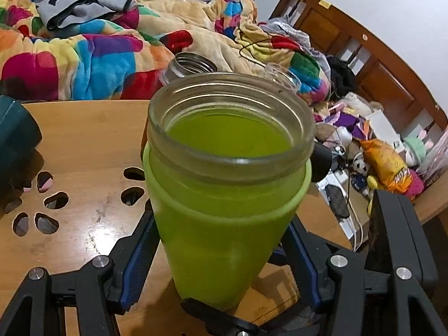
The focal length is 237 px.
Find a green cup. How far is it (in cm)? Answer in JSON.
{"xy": [226, 199], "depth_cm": 6.5}
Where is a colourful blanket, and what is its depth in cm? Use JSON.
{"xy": [60, 53], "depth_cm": 37.4}
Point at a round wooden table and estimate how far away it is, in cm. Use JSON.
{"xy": [75, 237], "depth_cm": 17.9}
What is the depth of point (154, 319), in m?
0.16
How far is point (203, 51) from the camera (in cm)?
62.3
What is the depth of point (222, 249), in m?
0.08
